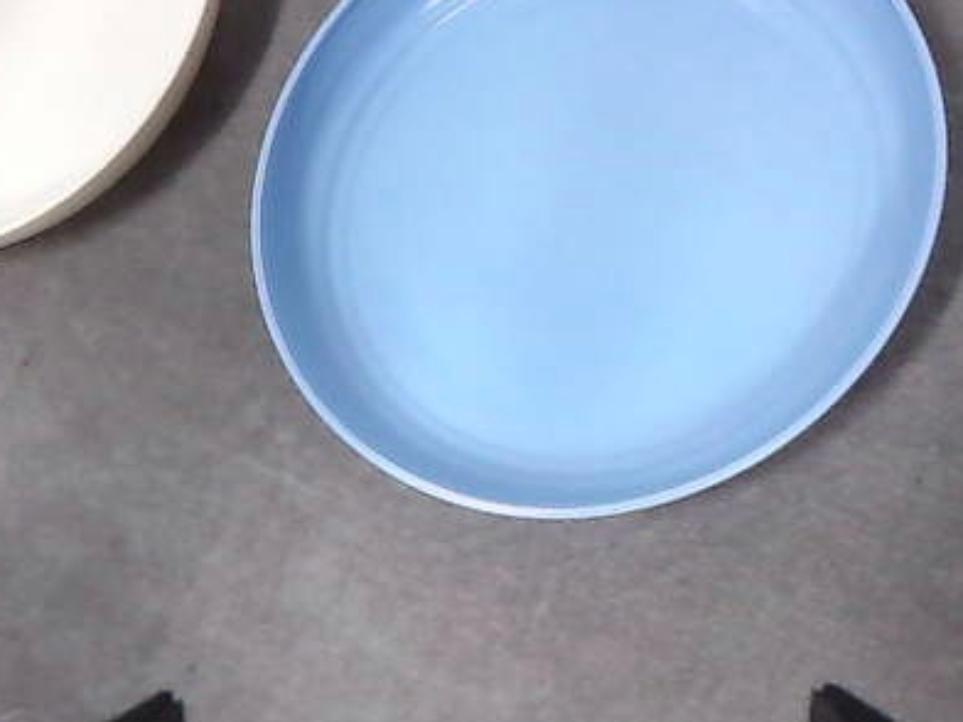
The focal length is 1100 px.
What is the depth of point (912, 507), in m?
0.30
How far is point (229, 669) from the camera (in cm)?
33.9
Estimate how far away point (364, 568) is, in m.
0.34
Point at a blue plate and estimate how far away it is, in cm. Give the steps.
Location: (600, 192)
Opposite edges: (256, 196), (942, 196)
Size in the image = 942 - 256 = 686 px
Real size: about 19.8 cm
Distance from the camera = focal length * real size / size in the image = 1100 * 19.8 / 686 = 31.7 cm
